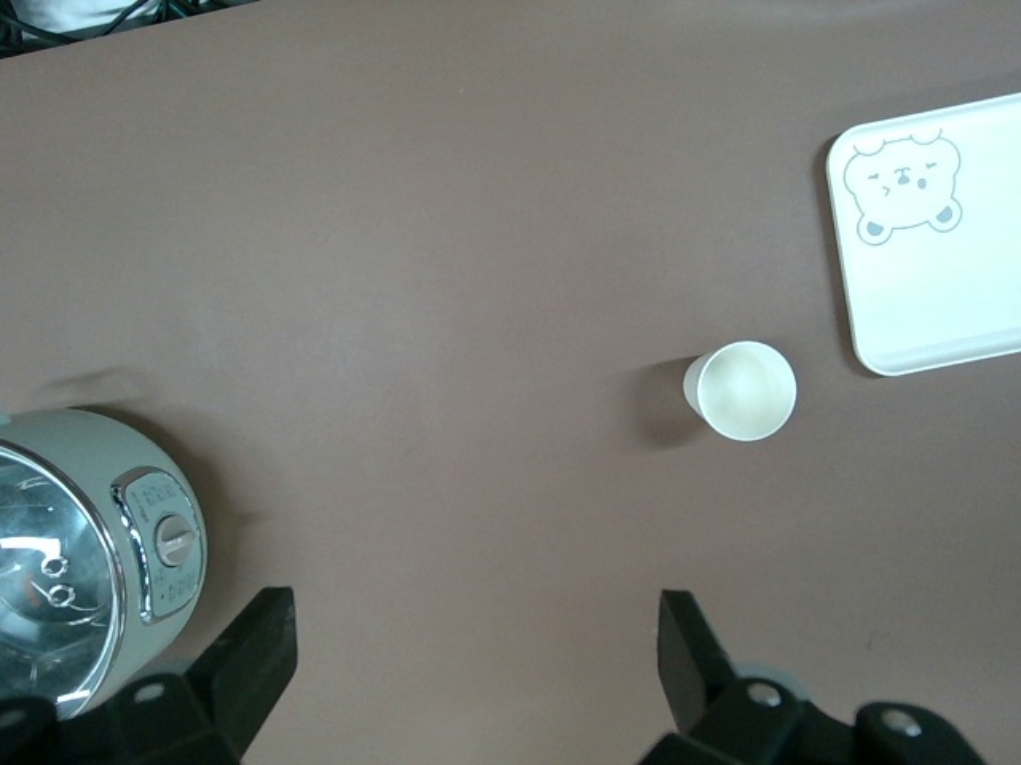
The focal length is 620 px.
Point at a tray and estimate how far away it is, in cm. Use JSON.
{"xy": [922, 184], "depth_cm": 54.3}
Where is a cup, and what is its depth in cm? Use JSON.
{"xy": [739, 386], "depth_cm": 55.8}
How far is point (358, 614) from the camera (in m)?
0.579
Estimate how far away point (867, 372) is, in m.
0.558
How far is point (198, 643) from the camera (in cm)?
58.3
